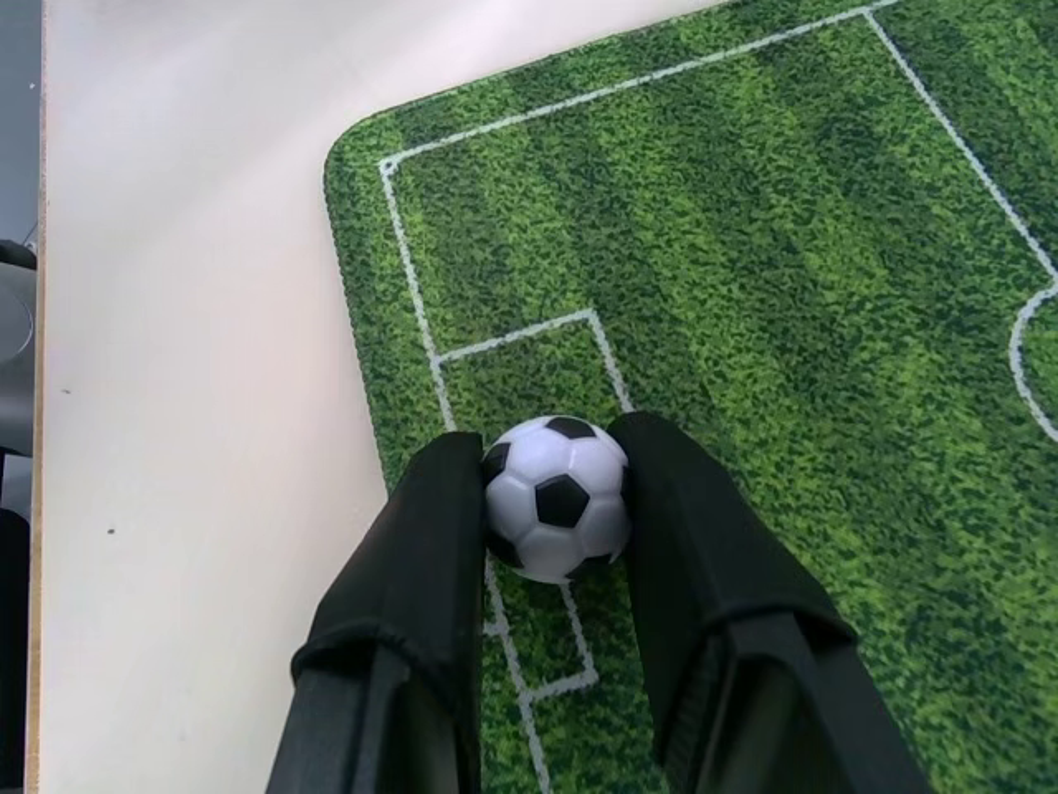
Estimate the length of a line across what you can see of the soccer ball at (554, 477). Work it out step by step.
Real span ≈ 2.2 cm
Edges: (552, 417), (560, 583)
Apparent span = √((560 - 552)² + (583 - 417)²) = 166 px
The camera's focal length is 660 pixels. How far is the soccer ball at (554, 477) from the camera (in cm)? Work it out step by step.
Distance = focal length × real span / apparent span = 660 × 2.2 / 166 = 8.7 cm
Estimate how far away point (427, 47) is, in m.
0.147
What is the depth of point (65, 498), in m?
0.118
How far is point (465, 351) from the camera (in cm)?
11.9
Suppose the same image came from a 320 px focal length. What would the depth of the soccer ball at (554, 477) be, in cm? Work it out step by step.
Distance = focal length × real span / apparent span = 320 × 2.2 / 166 = 4.2 cm
